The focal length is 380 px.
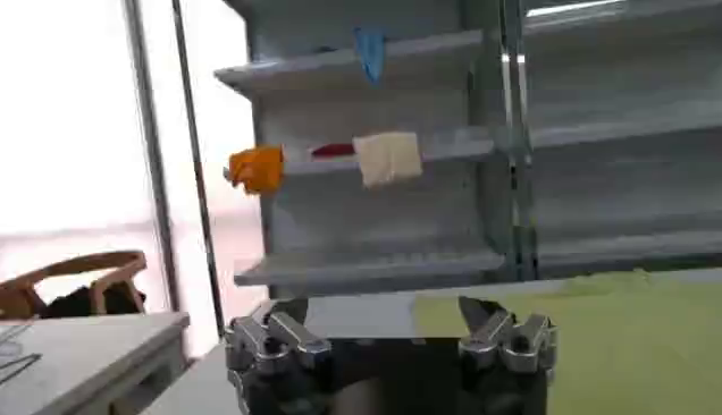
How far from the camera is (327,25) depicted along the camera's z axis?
1.604m

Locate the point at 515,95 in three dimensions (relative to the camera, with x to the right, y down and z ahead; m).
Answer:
(0.420, -0.303, 1.015)

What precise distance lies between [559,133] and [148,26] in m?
1.987

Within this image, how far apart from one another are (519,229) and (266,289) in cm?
118.1

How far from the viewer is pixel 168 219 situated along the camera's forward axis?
2.001m

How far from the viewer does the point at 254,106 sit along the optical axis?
158.6 cm

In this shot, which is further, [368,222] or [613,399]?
[368,222]

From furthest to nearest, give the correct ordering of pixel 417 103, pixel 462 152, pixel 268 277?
pixel 417 103
pixel 268 277
pixel 462 152

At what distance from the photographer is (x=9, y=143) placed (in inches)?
82.49

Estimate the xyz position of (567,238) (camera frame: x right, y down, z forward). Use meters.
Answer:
(0.713, 0.108, 1.287)

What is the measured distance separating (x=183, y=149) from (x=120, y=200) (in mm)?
476

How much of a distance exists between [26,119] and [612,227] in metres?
2.916

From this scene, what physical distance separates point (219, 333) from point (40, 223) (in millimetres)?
1678

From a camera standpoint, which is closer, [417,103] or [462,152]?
[462,152]

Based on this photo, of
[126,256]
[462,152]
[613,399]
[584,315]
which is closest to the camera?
[613,399]

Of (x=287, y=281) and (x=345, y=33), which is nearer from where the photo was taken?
(x=287, y=281)

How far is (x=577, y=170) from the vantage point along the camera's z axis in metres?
1.459

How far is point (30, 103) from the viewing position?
2.058 meters

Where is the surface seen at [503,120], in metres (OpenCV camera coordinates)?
(0.403, -0.245, 1.058)

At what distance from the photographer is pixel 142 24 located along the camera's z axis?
1913 mm

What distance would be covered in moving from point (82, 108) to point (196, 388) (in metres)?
2.165

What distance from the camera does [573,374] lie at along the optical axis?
1.318 ft

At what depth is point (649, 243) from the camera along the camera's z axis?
1137 millimetres
